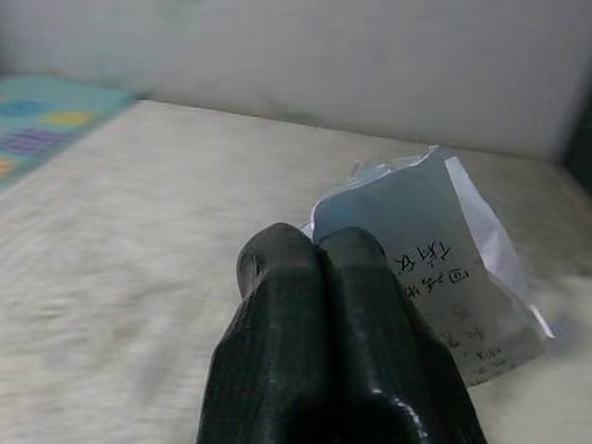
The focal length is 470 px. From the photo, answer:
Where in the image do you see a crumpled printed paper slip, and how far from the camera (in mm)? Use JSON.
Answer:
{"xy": [437, 264], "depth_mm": 110}

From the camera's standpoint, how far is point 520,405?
0.48m

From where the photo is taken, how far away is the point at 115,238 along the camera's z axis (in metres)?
0.78

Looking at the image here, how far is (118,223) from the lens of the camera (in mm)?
824

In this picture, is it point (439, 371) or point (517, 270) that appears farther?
point (517, 270)

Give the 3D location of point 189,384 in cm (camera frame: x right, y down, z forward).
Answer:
(-12.7, 19.3, 55.6)

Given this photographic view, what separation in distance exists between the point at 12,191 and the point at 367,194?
94.2 cm

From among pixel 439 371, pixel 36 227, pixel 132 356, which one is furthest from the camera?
pixel 36 227

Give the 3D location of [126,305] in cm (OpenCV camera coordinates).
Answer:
(-23.8, 11.7, 65.3)

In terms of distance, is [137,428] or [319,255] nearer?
[319,255]

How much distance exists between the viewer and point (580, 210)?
1.05 meters

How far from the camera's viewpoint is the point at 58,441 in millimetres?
475

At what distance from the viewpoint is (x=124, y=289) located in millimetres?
681

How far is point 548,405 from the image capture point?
18.03 inches

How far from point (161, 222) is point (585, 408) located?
0.67m

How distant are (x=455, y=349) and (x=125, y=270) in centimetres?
67.6

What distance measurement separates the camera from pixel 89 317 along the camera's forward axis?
628mm

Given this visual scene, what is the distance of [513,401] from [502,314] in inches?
17.58
